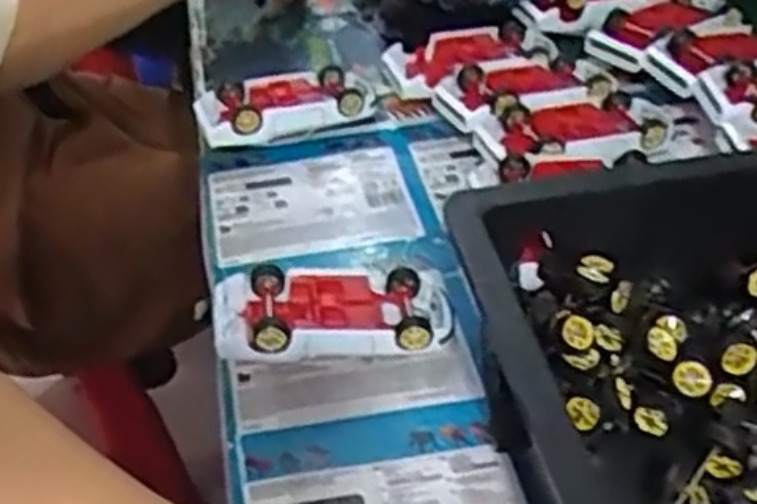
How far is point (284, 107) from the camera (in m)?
0.673
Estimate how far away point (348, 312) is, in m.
0.513
